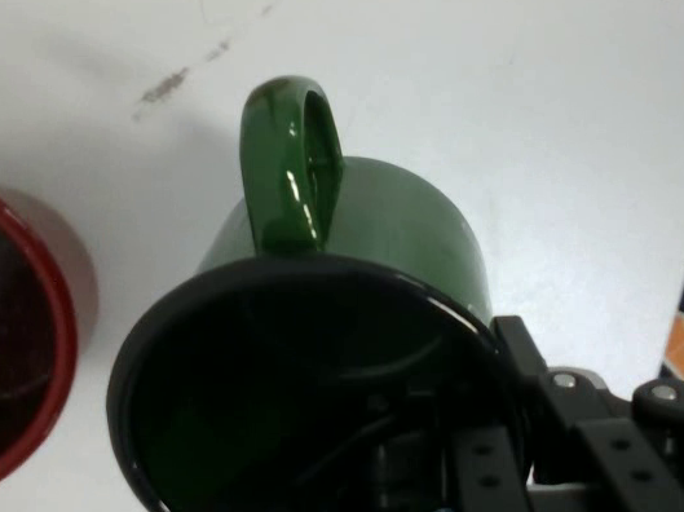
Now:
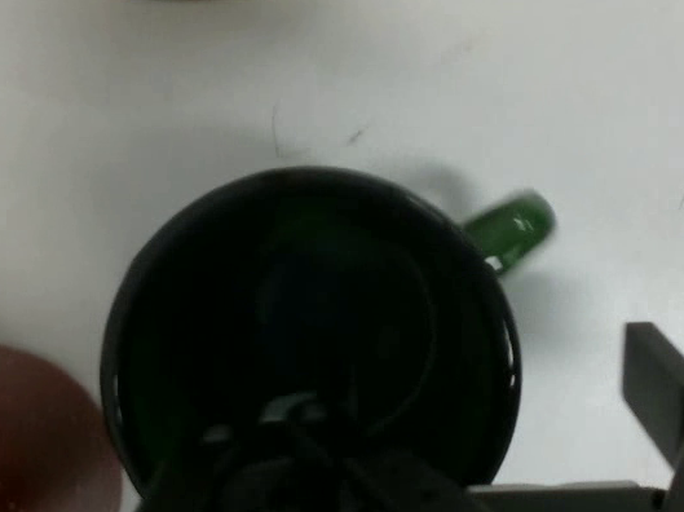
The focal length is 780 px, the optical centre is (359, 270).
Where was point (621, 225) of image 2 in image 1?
[472, 81]
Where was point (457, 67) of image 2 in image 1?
out of view
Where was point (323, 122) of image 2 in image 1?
[243, 0]
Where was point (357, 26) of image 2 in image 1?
out of view
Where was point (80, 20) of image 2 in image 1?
out of view
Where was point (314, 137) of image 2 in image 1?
[237, 13]
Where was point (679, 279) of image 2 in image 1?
[515, 122]
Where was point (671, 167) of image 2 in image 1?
[506, 36]
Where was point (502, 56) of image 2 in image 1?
out of view
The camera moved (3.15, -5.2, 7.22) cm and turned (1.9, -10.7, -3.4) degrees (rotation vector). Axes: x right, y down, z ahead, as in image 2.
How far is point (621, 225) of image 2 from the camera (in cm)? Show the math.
In image 1: (472, 81)
Lens distortion: small
With the camera's turn undone = (472, 81) rotated by (-1.9, 10.7, 3.4) degrees = (636, 112)
Parallax in y = 112 - 225 = -113 px
Pixels from centre = 112 - 270 = -158 px
Depth = (focal length × move down - pixels from centre × move ahead) / parallax = (780 × (-5.2) - (-158) × 7.22) / (-113) = (-4056 - (-1140.76)) / (-113) = -2915.24 / (-113) = 25.8 cm
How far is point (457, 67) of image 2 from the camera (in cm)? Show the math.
In image 1: out of view, so can't triangulate
Depth by eye ≈ 25.3 cm
